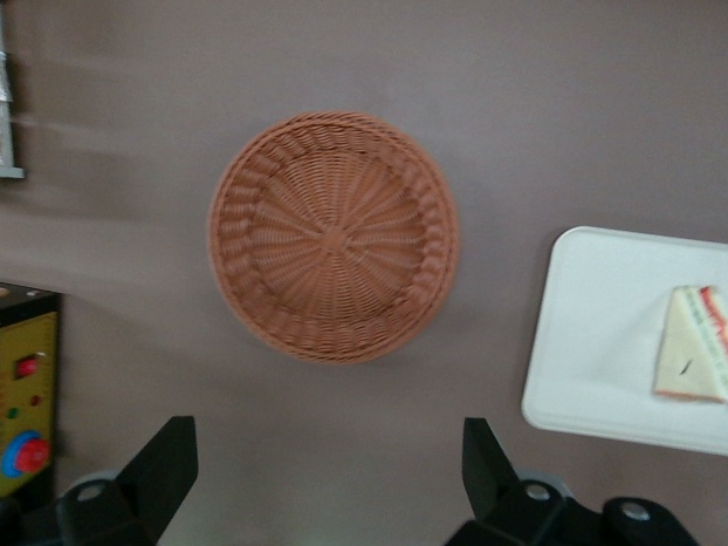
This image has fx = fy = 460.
| camera depth of the cream tray near (592, 342) | 0.58 m |
| camera depth of the yellow panel near (18, 402) | 0.56 m |
| camera depth of point (214, 499) | 0.65 m |
